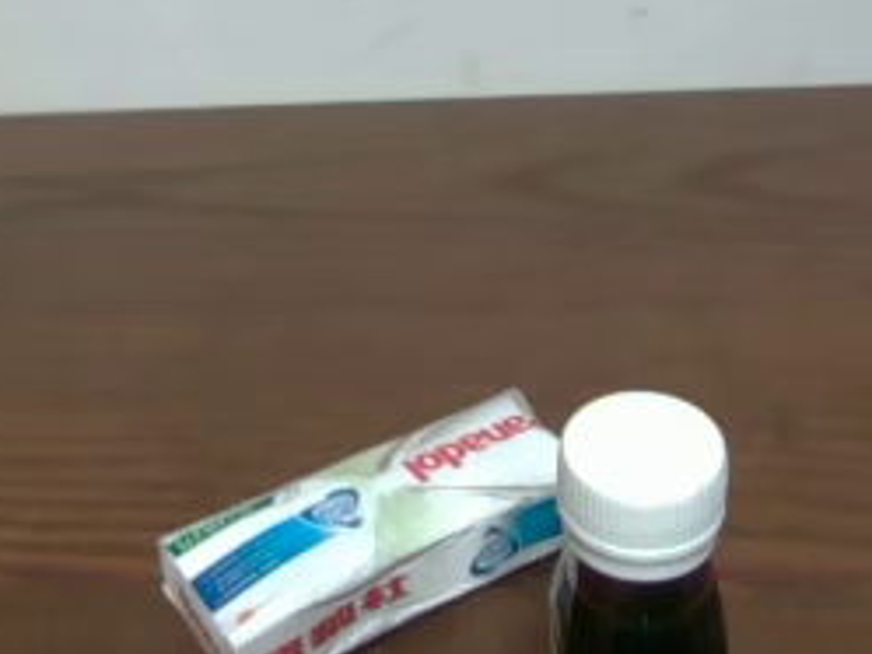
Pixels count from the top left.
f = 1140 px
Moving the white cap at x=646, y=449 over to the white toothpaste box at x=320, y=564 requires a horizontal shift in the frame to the left.
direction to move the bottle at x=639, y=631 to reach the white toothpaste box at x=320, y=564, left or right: left
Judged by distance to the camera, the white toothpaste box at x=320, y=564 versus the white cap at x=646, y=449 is farther.
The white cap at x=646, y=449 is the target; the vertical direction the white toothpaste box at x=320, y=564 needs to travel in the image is up.
